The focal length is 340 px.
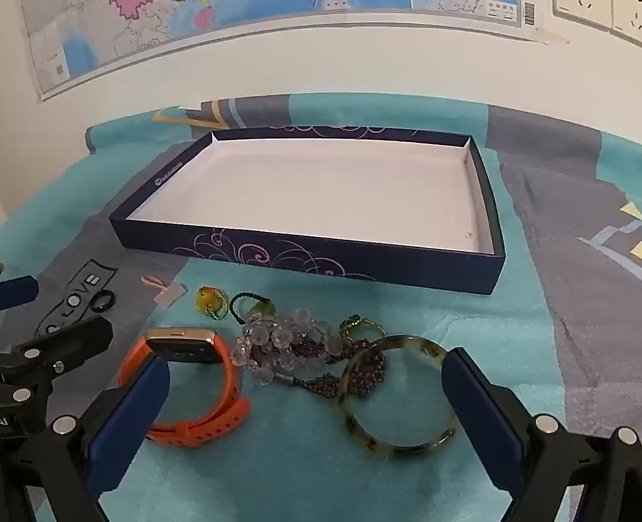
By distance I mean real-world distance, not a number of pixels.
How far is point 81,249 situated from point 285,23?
0.36 meters

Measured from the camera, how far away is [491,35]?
29.1cm

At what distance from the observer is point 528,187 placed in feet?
0.89

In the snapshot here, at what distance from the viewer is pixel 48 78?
18.31 inches

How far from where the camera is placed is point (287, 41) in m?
0.37

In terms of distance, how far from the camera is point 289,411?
0.491ft

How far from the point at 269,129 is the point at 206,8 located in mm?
225

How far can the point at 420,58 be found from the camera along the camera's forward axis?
34.0 centimetres

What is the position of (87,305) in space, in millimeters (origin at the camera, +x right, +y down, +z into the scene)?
(-179, 34, 211)

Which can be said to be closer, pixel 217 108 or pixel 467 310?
pixel 467 310

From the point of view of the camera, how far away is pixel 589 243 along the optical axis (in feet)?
0.69

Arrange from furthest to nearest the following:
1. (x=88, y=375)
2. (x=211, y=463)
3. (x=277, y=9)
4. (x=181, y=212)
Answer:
(x=277, y=9) > (x=181, y=212) > (x=88, y=375) > (x=211, y=463)

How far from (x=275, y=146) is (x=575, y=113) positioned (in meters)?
0.39

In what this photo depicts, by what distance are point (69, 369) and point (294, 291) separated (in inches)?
5.44

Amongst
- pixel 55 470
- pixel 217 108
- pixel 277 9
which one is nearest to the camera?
pixel 55 470

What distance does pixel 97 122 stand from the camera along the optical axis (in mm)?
519

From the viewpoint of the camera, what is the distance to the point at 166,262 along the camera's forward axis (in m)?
0.24

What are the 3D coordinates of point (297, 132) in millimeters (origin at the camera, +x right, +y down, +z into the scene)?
(-24, -140, 346)

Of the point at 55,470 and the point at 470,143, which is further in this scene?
the point at 470,143

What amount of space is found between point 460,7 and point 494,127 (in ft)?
0.51

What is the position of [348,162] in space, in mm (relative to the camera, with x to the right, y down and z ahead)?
(28, -99, 327)

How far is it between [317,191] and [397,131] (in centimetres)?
11.1

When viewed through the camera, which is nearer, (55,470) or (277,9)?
(55,470)
